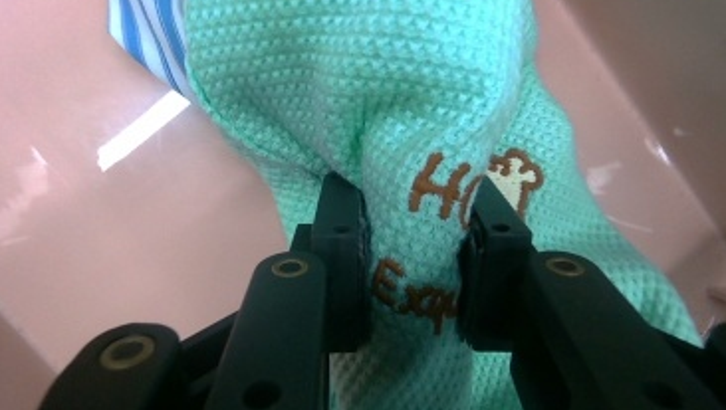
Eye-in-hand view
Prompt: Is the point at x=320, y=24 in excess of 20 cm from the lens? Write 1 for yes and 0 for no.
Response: 0

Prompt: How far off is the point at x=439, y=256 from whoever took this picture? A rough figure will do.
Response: About 8 cm.

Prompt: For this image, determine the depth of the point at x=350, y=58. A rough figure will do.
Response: About 8 cm.

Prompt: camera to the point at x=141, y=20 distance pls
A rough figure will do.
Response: About 10 cm.

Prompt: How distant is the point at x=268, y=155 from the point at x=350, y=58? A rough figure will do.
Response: About 3 cm.

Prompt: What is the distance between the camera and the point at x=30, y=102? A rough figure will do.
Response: About 12 cm.

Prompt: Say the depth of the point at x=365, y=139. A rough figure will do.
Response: About 8 cm.

